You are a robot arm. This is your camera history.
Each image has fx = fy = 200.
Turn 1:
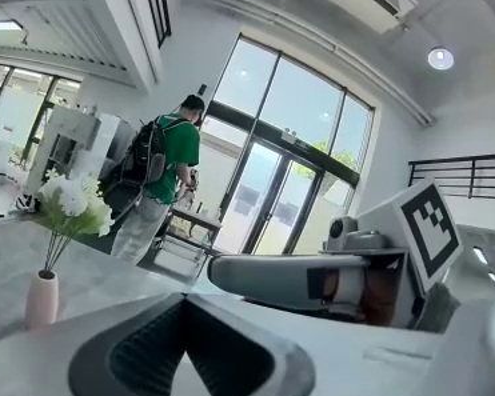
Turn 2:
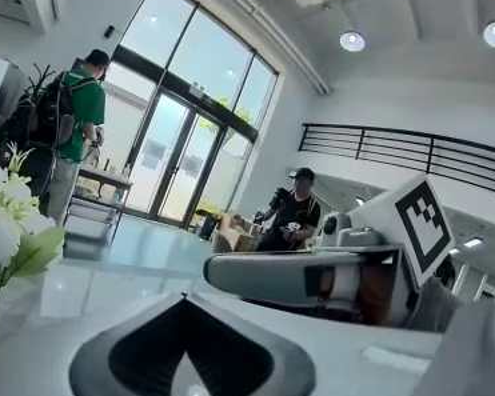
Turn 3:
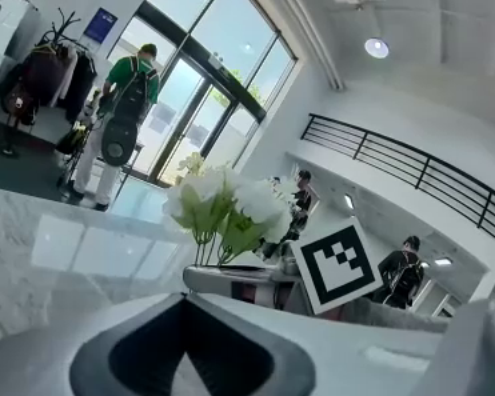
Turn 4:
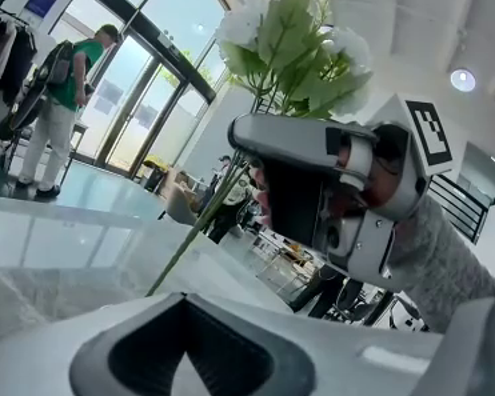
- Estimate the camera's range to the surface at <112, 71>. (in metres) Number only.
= 2.41
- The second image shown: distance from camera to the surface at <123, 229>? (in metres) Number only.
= 2.55
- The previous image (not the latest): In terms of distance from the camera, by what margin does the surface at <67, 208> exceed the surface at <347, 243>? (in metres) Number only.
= 0.19
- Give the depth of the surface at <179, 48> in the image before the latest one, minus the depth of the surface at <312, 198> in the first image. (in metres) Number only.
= -1.38
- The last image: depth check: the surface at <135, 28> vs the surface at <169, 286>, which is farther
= surface at <135, 28>
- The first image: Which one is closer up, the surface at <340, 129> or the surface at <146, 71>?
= surface at <146, 71>
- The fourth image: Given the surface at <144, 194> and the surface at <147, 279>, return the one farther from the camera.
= surface at <144, 194>
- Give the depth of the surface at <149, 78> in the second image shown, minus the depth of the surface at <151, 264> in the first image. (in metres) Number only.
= 0.59
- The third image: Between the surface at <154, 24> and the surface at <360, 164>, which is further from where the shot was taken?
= surface at <360, 164>
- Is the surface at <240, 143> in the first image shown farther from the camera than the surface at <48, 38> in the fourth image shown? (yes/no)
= Yes
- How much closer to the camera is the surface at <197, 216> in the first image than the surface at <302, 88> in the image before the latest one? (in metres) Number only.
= 2.27
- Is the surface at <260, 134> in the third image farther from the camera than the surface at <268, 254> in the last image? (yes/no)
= Yes
